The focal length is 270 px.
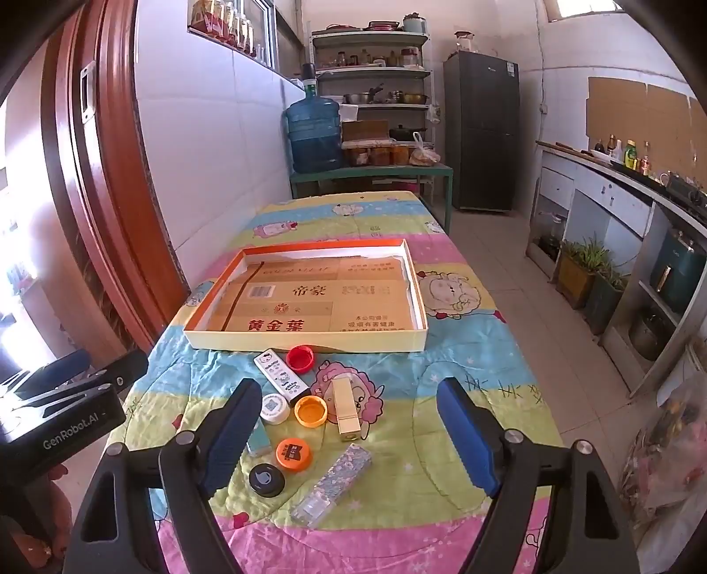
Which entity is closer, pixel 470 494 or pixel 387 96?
pixel 470 494

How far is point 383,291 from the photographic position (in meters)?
0.38

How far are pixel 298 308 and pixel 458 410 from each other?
0.988ft

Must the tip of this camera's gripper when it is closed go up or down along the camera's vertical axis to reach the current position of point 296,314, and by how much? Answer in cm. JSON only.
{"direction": "up", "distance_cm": 2.9}

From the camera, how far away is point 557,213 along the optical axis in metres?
1.16

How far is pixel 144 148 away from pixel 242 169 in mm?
424

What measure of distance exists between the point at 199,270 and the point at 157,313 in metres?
0.14

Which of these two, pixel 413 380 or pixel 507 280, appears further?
pixel 507 280

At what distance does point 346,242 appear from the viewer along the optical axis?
1.525 ft

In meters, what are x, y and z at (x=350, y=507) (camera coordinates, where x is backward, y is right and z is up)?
(-0.172, -0.001, -0.157)

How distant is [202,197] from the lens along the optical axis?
498 millimetres

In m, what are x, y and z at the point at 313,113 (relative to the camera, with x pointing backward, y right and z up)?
(-1.042, -0.178, 0.932)

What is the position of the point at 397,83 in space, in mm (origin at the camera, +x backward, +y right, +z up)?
(-1829, 426, 2074)

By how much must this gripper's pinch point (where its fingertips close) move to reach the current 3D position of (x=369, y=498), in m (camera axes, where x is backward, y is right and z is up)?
(-0.047, 0.013, -0.115)

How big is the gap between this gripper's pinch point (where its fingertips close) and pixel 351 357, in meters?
0.17

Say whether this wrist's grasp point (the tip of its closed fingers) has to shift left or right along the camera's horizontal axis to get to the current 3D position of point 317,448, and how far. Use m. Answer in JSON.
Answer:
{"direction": "left", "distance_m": 0.031}

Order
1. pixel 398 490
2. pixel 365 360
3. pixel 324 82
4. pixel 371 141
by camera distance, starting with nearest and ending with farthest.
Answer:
pixel 398 490 < pixel 365 360 < pixel 371 141 < pixel 324 82

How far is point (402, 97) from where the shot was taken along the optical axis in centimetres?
175.5

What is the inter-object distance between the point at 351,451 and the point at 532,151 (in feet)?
8.52

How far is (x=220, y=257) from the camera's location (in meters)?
0.54

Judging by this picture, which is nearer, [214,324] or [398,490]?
[398,490]

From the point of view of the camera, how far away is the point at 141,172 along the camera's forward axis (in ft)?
0.98

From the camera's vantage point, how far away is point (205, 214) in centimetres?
51.2

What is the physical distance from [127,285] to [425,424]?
0.49 metres

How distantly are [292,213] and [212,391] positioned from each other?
589 mm

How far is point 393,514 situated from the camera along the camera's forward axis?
0.537ft

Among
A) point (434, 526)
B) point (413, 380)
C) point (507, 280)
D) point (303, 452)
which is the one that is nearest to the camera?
point (434, 526)
